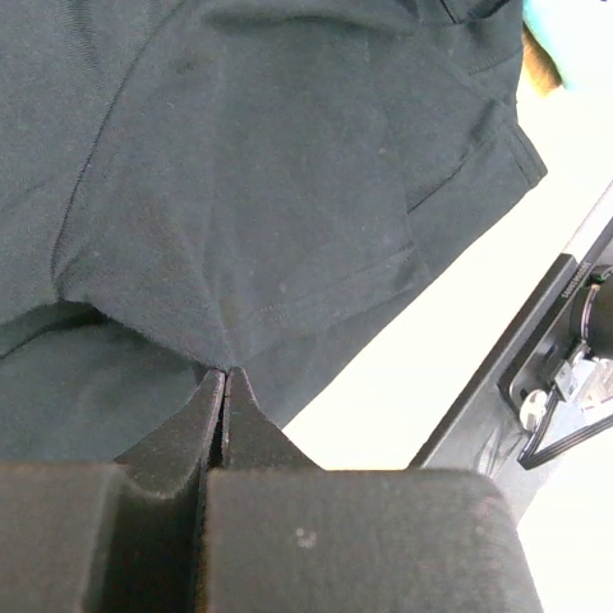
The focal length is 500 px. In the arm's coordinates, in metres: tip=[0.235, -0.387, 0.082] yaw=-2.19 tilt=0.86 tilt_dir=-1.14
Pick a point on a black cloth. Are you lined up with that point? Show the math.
Black cloth: at (245, 178)
Spot straight below the gripper: (173, 347)
Offset right in the image ≈ 0.040 m
Offset up in the image ≈ 0.064 m
Image right, in the arm's axes = (cos(yaw), sin(yaw)) = (cos(-2.19), sin(-2.19)) = (-0.580, -0.814)
Image up, in the arm's axes = (-sin(yaw), cos(yaw)) = (0.814, -0.580)
Move = offset right * image right + offset up * image up = 0.040 * (-0.580, -0.814) + 0.064 * (0.814, -0.580) = (0.029, -0.070) m
Target = tip + move = (0.235, -0.387) + (0.029, -0.070) = (0.264, -0.457) m
Distance to move = sqrt(0.029^2 + (-0.070)^2) = 0.076 m
Lined up (within 0.02 m)? 0.076 >= 0.02, so no
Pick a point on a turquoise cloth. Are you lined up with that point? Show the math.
Turquoise cloth: at (597, 41)
Spot straight below the gripper: (173, 347)
Offset right in the image ≈ 0.244 m
Offset up in the image ≈ 0.145 m
Image right, in the arm's axes = (cos(yaw), sin(yaw)) = (cos(-2.19), sin(-2.19)) = (-0.580, -0.814)
Image up, in the arm's axes = (-sin(yaw), cos(yaw)) = (0.814, -0.580)
Move = offset right * image right + offset up * image up = 0.244 * (-0.580, -0.814) + 0.145 * (0.814, -0.580) = (-0.023, -0.283) m
Target = tip + move = (0.235, -0.387) + (-0.023, -0.283) = (0.212, -0.670) m
Distance to move = sqrt((-0.023)^2 + (-0.283)^2) = 0.284 m
Lined up (within 0.02 m)? 0.284 >= 0.02, so no
